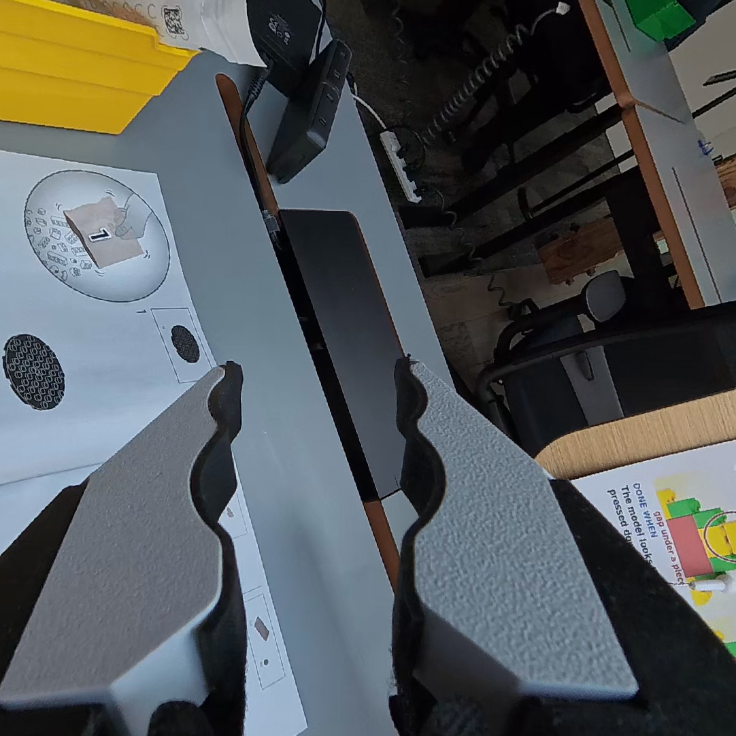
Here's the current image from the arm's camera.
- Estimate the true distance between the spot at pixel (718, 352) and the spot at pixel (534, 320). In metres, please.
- 0.415 m.
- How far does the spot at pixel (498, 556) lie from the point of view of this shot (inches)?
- 3.1 in.
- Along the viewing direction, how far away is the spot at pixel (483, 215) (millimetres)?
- 2437 mm.
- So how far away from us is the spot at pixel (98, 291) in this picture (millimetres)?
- 327 mm.
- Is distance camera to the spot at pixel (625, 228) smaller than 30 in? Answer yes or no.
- No.
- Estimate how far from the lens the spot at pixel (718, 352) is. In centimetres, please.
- 101.0 cm.
